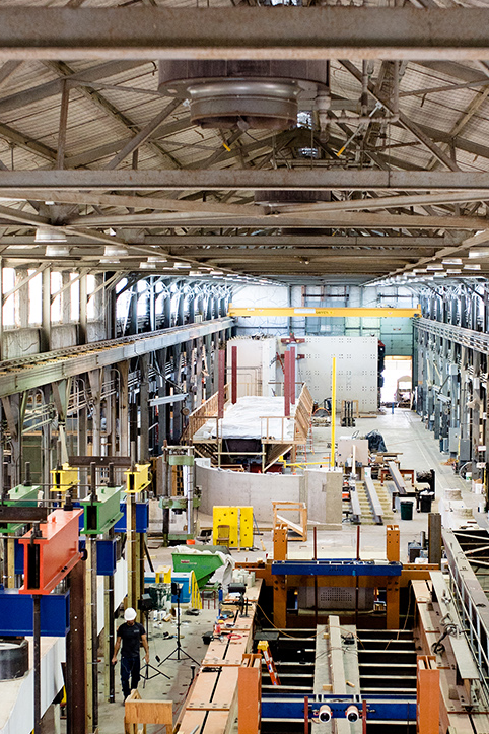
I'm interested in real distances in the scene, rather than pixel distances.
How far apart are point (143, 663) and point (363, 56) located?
561 inches

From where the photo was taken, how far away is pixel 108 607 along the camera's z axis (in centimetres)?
1645

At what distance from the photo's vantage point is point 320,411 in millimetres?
54648

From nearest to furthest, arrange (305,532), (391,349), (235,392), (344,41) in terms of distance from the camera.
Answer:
(344,41) → (305,532) → (235,392) → (391,349)

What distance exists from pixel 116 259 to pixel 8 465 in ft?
17.1

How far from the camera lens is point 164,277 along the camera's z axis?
38.8 m

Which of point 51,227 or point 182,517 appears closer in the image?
point 51,227

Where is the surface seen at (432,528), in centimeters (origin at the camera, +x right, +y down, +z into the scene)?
(411, 352, 2285)

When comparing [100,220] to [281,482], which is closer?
[100,220]

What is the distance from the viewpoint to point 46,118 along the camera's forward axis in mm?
12522

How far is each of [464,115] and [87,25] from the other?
9121mm

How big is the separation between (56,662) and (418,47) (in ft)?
34.2

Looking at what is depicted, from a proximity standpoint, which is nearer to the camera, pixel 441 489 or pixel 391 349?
pixel 441 489

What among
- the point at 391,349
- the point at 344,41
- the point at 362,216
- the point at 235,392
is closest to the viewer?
the point at 344,41

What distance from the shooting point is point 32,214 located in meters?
13.1

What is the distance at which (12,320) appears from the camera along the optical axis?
2339 centimetres

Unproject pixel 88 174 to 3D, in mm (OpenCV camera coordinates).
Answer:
(-1314, -1631, 9022)

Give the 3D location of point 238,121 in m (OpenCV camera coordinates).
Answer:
(-0.04, -1.82, 7.85)

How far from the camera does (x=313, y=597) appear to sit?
57.5 feet

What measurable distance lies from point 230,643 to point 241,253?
13.4m

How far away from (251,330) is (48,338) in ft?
131

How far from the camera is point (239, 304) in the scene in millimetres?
63785

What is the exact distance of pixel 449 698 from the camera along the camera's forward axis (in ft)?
41.5
